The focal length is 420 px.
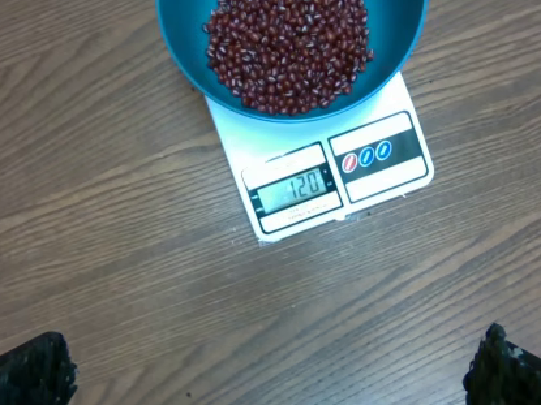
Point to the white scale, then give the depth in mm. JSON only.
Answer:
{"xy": [239, 128], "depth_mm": 339}

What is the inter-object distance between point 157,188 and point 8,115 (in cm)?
14.6

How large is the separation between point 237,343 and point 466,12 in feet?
1.12

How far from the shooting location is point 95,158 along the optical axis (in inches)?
14.36

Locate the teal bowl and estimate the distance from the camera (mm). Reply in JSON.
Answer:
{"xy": [402, 11], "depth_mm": 286}

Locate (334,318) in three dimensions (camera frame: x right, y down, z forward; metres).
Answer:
(0.053, 0.096, 0.349)

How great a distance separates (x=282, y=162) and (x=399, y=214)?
4.24 inches

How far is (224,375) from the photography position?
0.35m

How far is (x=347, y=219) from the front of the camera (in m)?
0.35

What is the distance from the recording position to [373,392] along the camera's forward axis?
0.34 metres

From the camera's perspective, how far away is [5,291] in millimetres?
361

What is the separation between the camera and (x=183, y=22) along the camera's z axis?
29.5cm

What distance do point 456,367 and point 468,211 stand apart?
0.426ft

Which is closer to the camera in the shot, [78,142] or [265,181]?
[265,181]

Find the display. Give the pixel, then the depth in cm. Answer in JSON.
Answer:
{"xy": [293, 186], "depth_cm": 33.8}

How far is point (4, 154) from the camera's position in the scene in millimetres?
368

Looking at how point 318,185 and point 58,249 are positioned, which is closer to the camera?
point 318,185

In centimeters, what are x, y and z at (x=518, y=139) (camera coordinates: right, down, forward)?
(20.9, -5.3, 35.0)

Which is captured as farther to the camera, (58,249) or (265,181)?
(58,249)

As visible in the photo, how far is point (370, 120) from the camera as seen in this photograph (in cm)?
33.5
